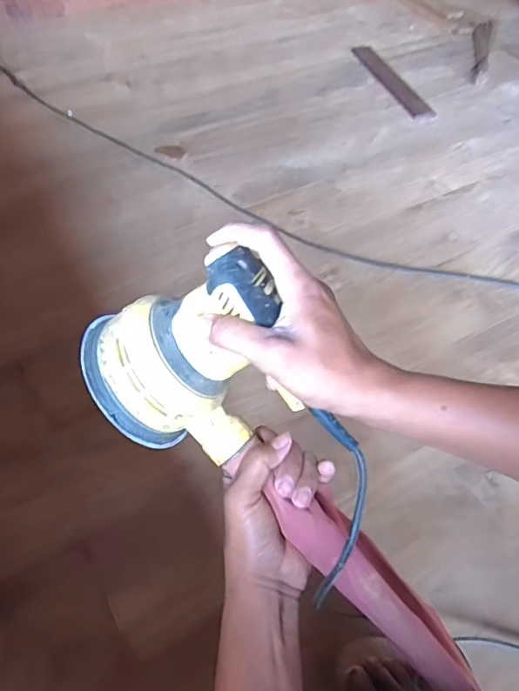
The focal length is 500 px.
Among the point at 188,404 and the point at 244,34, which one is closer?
the point at 188,404

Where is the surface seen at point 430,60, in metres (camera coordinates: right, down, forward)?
(0.508, -0.847, 1.480)

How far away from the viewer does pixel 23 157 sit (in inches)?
43.78

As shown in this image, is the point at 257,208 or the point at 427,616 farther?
the point at 257,208

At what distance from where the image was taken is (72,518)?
0.667m

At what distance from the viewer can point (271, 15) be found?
5.511ft

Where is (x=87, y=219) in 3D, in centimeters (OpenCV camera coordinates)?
(-35.3, -25.9, 102.3)

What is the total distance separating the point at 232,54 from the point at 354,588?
1490 millimetres

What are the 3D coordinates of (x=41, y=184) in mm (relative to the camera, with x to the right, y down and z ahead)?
(-470, -348, 1073)

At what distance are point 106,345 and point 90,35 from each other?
5.115 ft

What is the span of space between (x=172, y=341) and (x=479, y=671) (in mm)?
525

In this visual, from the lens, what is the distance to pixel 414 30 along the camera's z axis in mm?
1576

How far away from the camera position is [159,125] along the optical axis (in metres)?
1.200

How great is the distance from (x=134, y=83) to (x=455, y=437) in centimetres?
133.0

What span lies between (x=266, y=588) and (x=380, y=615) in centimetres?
9.5

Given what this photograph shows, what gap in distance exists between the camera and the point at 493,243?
3.350ft

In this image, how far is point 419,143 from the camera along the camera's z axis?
3.969ft

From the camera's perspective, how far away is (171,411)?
0.375 metres

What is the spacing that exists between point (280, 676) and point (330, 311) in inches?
9.76

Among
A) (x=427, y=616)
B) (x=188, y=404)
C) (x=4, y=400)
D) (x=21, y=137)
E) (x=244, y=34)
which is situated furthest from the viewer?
(x=244, y=34)

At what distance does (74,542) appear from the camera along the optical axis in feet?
2.146

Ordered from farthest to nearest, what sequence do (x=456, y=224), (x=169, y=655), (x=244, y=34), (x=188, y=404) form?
(x=244, y=34)
(x=456, y=224)
(x=169, y=655)
(x=188, y=404)

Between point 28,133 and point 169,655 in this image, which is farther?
point 28,133
